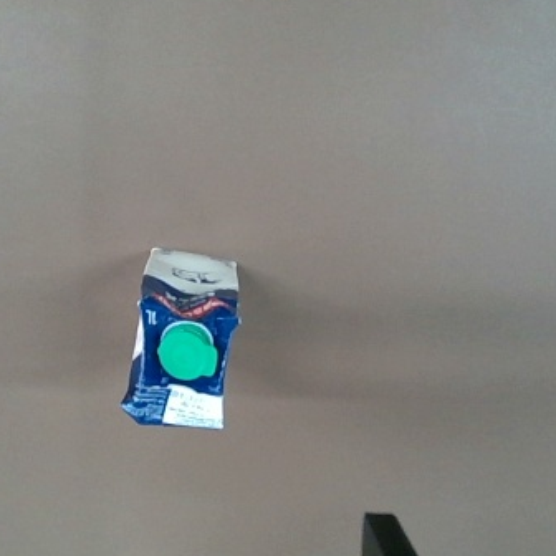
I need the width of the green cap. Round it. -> 3 cm.
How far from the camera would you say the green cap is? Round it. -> 38 cm.
